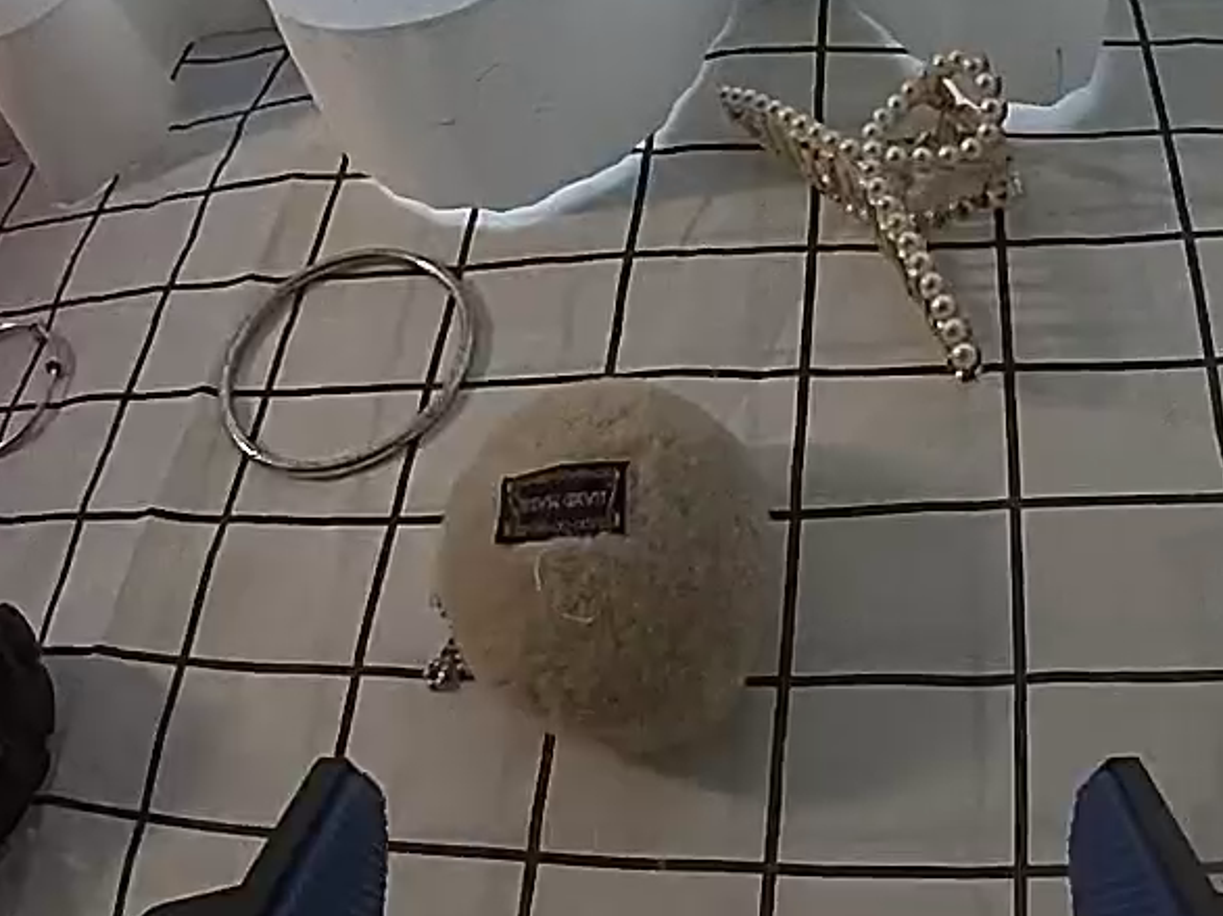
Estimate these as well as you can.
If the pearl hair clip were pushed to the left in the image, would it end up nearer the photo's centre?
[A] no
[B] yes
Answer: [B] yes
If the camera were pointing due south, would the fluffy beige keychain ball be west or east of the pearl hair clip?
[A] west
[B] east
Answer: [B] east
